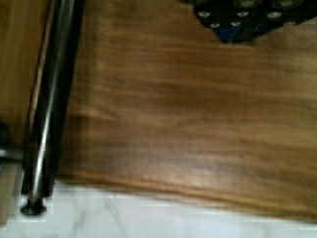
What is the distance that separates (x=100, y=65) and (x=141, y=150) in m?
0.091

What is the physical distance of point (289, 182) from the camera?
0.891 ft

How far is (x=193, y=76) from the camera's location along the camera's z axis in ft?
0.948

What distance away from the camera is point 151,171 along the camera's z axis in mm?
283

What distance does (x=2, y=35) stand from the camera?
236 mm

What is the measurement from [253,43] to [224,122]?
0.081 meters

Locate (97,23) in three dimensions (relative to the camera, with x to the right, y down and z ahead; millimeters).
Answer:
(-60, -94, 304)

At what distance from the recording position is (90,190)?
0.981 ft

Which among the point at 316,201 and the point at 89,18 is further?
the point at 89,18

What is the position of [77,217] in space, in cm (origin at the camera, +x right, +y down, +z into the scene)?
(-7.7, 9.4, 29.7)

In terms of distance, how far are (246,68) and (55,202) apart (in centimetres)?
22.2

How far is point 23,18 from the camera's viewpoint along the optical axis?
0.856ft

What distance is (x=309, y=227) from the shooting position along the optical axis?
0.274 metres

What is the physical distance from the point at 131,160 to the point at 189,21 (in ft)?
0.474

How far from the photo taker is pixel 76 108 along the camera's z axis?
296 millimetres

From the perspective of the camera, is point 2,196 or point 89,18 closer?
point 2,196

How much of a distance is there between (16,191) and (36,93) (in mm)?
93

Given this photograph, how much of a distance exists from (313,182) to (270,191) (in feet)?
0.128

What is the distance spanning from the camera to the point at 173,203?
0.290 metres

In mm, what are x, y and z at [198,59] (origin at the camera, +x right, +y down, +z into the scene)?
(38, -56, 291)
